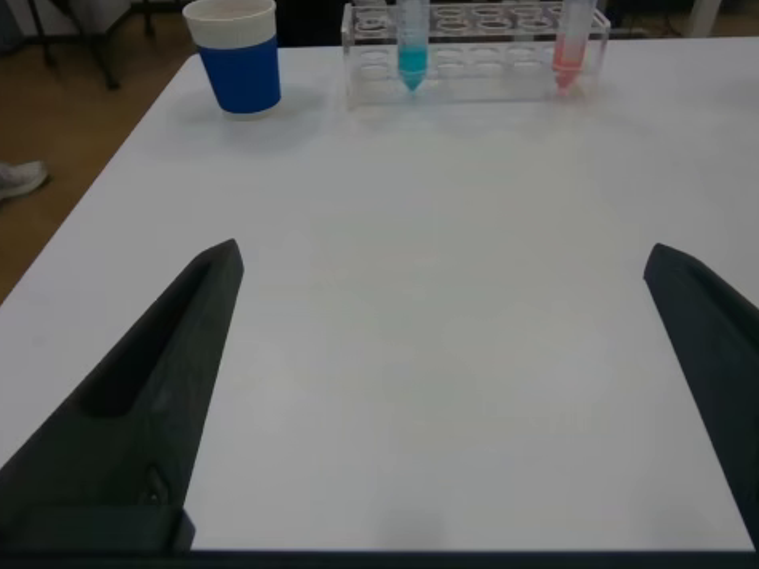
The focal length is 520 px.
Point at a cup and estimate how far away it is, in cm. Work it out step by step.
Position in the image: (250, 58)
Opposite edges: (201, 58), (276, 53)
Apparent size = sqrt((276 - 201)^2 + (58 - 53)^2) = 75 px
Real size ≈ 6.4 cm
Depth = focal length * real size / apparent size = 520 * 6.4 / 75 = 44.4 cm
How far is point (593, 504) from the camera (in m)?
0.221
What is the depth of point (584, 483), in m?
0.228
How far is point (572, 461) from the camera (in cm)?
23.6
